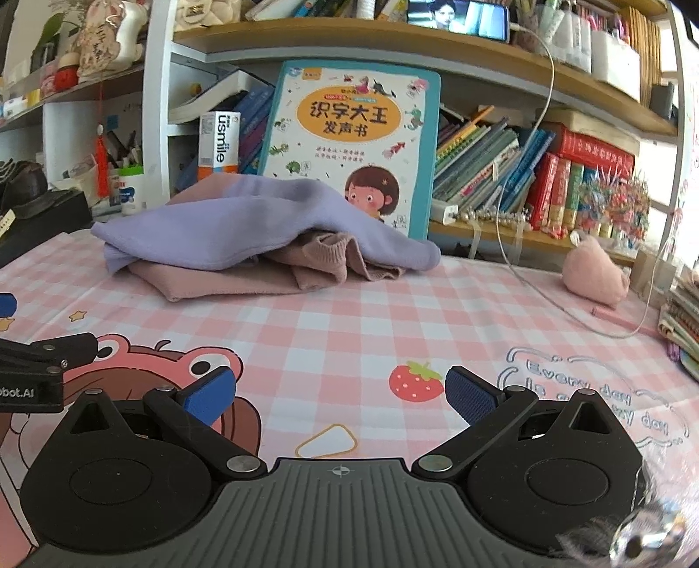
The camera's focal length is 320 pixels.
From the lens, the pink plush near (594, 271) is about 33cm away.
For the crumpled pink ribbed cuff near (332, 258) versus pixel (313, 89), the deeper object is pixel (313, 89).
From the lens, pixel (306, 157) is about 42cm away.
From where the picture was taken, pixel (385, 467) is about 5cm away.
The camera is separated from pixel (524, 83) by 41cm.
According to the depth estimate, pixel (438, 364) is 23cm from the camera.
